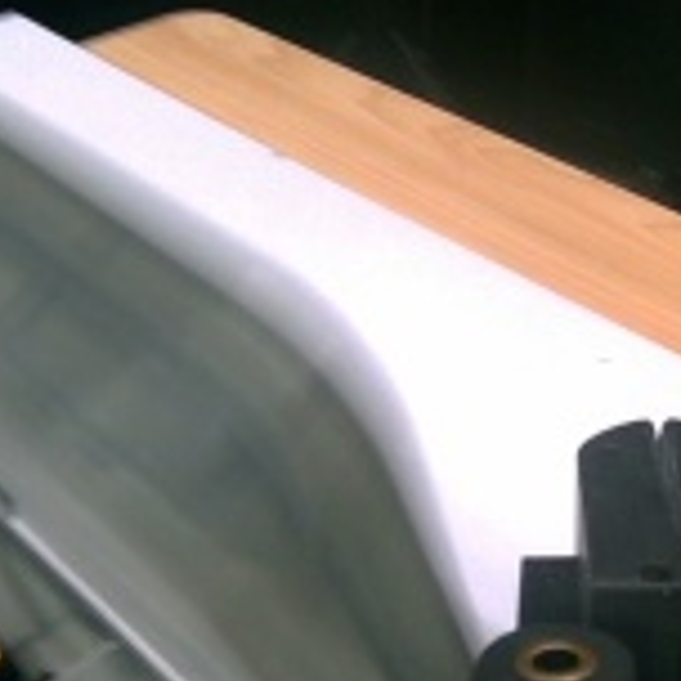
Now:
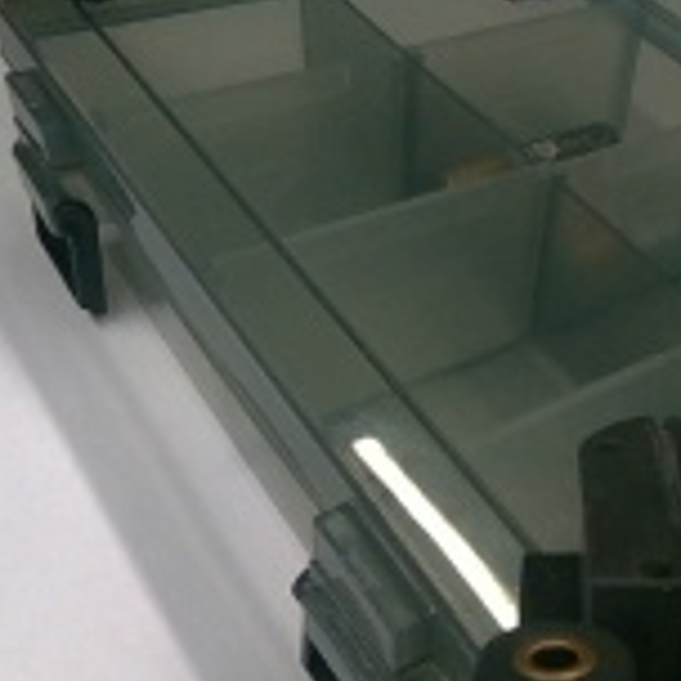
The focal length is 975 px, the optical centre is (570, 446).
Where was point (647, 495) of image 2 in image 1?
on the gripper
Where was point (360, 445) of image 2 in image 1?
out of view
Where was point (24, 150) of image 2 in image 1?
out of view
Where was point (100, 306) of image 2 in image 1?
out of view
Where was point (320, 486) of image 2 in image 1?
out of view
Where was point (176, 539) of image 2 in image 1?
out of view
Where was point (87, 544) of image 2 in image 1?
out of view
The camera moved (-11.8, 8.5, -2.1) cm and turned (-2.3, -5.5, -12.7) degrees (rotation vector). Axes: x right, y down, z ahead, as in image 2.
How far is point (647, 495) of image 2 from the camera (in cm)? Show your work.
Match in image 1: it moves with the camera, so can't triangulate
Estimated depth ~ 9.1 cm
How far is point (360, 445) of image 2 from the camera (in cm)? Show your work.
Match in image 1: out of view, so can't triangulate
Estimated depth ~ 12.4 cm
